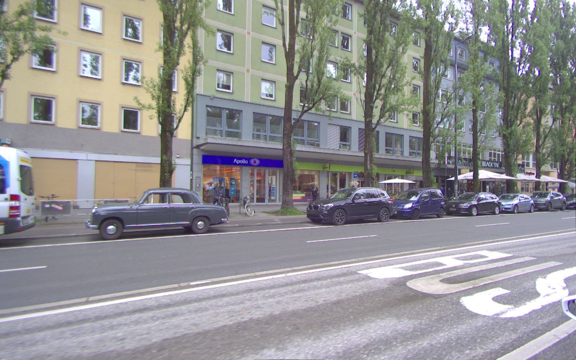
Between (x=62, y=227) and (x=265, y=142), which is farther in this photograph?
(x=265, y=142)

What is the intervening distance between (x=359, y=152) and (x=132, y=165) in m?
17.9

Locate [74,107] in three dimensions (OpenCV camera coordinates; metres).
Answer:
(-12.86, -4.28, 17.61)

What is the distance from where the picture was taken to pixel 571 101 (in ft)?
127

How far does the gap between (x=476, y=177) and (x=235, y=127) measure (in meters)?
28.7

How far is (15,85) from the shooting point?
16.3 metres

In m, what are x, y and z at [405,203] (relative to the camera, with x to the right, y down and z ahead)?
(6.30, 1.11, 16.19)

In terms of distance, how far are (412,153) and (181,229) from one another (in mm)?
29523

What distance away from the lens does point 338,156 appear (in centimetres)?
2678

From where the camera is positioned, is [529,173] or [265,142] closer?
[265,142]

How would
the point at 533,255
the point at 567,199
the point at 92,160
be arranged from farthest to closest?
the point at 567,199 > the point at 92,160 > the point at 533,255

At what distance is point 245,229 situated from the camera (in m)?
10.9

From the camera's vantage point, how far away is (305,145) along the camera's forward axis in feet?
76.7

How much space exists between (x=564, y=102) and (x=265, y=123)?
136 ft

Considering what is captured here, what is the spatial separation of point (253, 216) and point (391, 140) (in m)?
21.2

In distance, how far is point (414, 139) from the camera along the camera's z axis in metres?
32.9

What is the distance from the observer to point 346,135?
2843 cm

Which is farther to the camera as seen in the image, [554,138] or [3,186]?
[554,138]

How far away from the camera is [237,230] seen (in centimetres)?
1051

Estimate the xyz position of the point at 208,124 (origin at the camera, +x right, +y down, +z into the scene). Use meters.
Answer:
(-5.98, -4.02, 21.60)

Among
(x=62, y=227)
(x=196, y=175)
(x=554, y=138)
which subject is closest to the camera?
(x=62, y=227)

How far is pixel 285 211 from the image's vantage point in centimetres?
1749

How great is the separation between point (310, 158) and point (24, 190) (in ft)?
65.8
